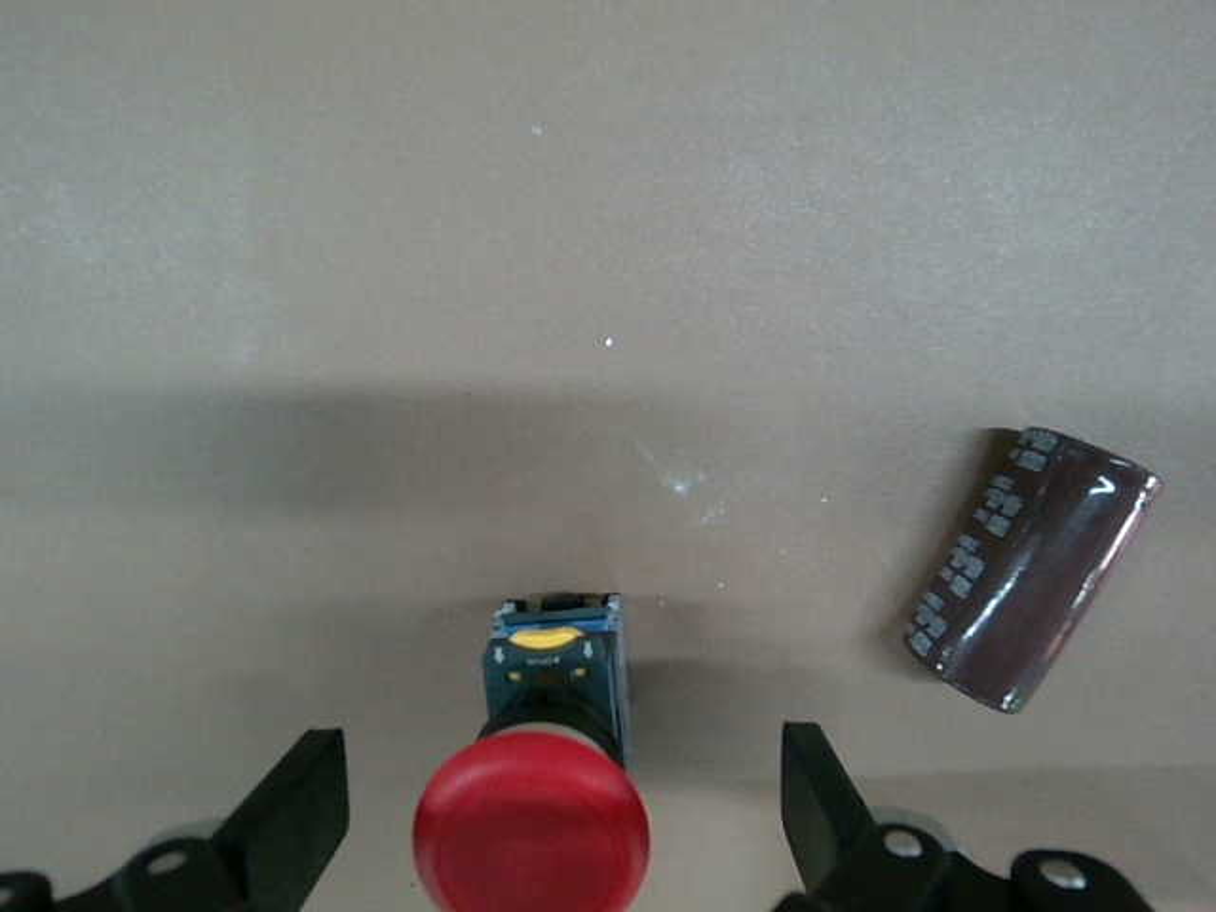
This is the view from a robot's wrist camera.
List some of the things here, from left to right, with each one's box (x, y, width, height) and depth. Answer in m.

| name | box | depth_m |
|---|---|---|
| red emergency stop button | [414, 732, 236, 180] | 0.114 |
| dark brown cylindrical capacitor | [904, 428, 257, 284] | 0.161 |

